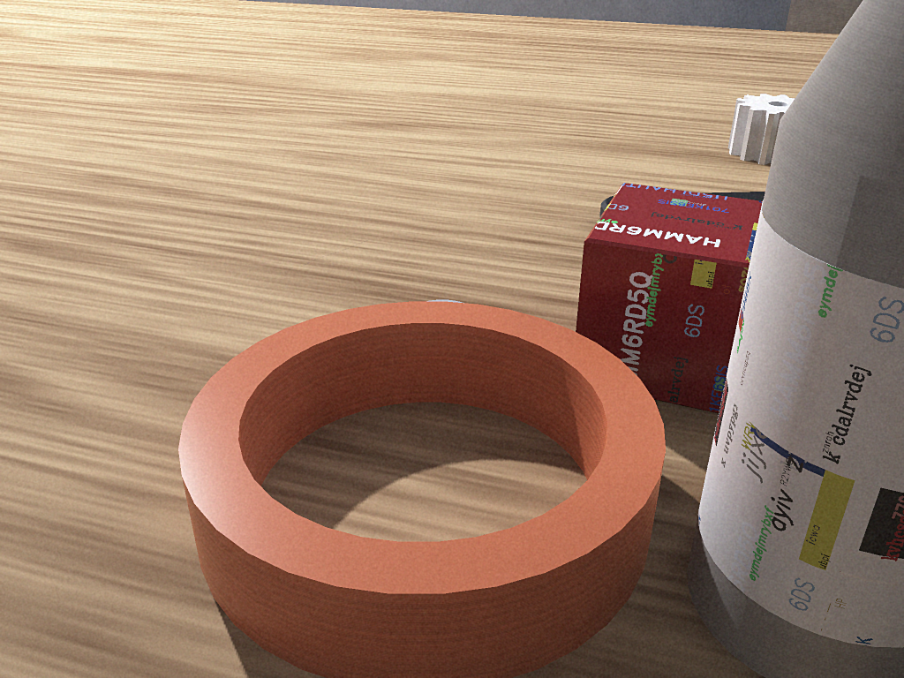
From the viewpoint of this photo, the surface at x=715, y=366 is 206 mm away.
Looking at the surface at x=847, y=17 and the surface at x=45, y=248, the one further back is the surface at x=847, y=17.
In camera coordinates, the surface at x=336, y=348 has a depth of 201 mm.
